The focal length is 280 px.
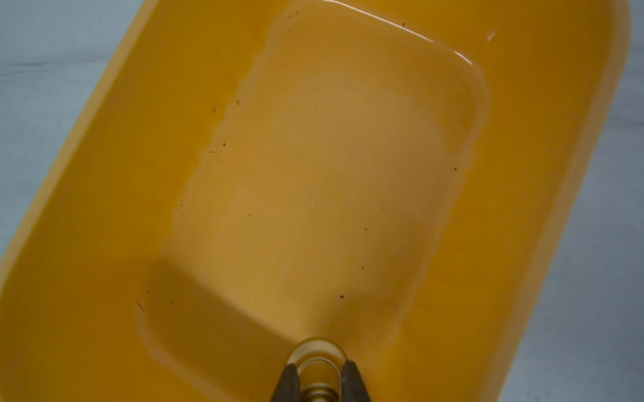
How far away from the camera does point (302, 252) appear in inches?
6.05

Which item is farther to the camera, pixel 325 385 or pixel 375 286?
pixel 375 286

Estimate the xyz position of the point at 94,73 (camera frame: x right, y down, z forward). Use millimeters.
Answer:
(-145, -75, 182)

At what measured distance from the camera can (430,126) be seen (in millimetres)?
164

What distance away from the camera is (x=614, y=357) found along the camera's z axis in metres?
0.14

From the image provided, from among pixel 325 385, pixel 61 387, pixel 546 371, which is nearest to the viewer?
pixel 325 385

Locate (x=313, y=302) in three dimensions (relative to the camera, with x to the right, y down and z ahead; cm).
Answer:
(-0.5, 5.1, 14.9)

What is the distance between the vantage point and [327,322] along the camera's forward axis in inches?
5.77

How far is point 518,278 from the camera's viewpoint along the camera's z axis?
9.5 centimetres

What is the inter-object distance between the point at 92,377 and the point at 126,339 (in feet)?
0.07

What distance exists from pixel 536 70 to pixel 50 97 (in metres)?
0.28

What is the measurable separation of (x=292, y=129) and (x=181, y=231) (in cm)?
8.3

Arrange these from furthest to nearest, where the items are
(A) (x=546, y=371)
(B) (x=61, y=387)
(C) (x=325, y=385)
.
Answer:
(A) (x=546, y=371) > (B) (x=61, y=387) > (C) (x=325, y=385)

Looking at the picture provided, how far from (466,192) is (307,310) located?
0.10 meters

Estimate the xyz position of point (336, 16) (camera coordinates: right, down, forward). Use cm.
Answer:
(0.8, -10.2, 17.5)

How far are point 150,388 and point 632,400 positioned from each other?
237 mm

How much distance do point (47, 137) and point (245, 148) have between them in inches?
5.01

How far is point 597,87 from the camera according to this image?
10.4cm

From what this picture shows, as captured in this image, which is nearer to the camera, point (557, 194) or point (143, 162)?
point (557, 194)

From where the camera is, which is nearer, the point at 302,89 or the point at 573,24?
the point at 573,24

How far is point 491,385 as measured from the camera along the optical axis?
0.09 meters

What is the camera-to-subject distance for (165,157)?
0.14 metres

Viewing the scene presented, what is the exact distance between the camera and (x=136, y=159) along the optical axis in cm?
12.3
